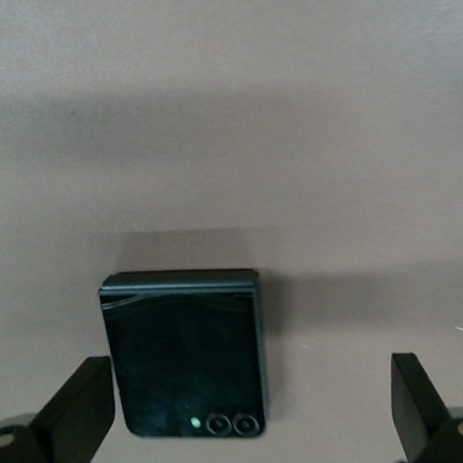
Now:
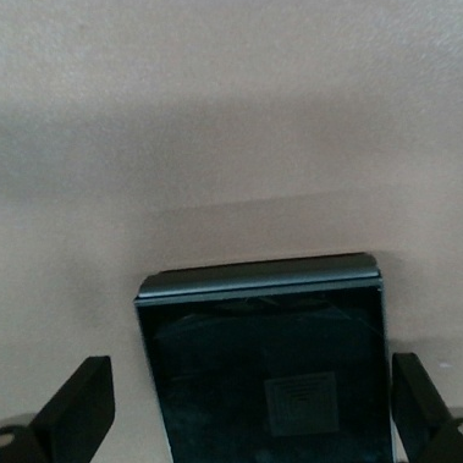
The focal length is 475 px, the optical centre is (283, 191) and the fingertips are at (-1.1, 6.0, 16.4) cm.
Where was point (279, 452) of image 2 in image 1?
[190, 396]
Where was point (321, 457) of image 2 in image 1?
[217, 401]
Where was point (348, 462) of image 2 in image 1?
[234, 405]
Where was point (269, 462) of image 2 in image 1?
[184, 403]
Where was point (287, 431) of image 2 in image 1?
[195, 383]
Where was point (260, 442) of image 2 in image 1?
[178, 389]
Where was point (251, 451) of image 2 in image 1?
[172, 395]
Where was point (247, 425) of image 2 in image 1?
[170, 377]
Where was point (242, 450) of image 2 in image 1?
[166, 394]
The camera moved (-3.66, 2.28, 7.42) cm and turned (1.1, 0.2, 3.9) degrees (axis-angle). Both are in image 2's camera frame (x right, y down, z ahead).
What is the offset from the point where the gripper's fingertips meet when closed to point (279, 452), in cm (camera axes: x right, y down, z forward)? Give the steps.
In image 1: (190, 396)
Lens distortion: small
With the camera's turn undone = (190, 396) rotated by (-1.1, -0.2, -3.9) degrees = (202, 413)
Disparity in x = 202 - 279 = -77 px
Pixels from centre = 202 - 283 = -81 px
Depth = (focal length * move right - pixels from centre * move ahead) / disparity = (475 * (-3.66) - (-81) * 7.42) / (-77) = (-1738.5 - (-601.02)) / (-77) = -1137.48 / (-77) = 14.8 cm
Right of the camera = (x - centre x) * depth / focal length = (279 - 283) * 14.8 / 475 = -0.1 cm
Down from the camera = (y - centre y) * depth / focal length = (452 - 191) * 14.8 / 475 = 8.1 cm
Offset = (right, down, depth) - fingertips = (-0.1, 8.1, 14.8) - (-1.1, 6.0, 16.4) = (1.0, 2.1, -1.6) cm
If I closed now, would that point be between the fingertips? no
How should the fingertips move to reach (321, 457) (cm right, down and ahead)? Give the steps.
In image 1: (217, 401)
Lens distortion: small
With the camera's turn undone = (217, 401) rotated by (-1.1, -0.2, -3.9) degrees = (230, 416)
Disparity in x = 230 - 321 = -91 px
Pixels from centre = 230 - 283 = -53 px
Depth = (focal length * move right - pixels from centre * move ahead) / disparity = (475 * (-3.66) - (-53) * 7.42) / (-91) = (-1738.5 - (-393.26)) / (-91) = -1345.24 / (-91) = 14.8 cm
Right of the camera = (x - centre x) * depth / focal length = (321 - 283) * 14.8 / 475 = 1.2 cm
Down from the camera = (y - centre y) * depth / focal length = (457 - 191) * 14.8 / 475 = 8.3 cm
Offset = (right, down, depth) - fingertips = (1.2, 8.3, 14.8) - (-1.1, 6.0, 16.4) = (2.3, 2.3, -1.6) cm
If I closed now, would that point be between the fingertips? no
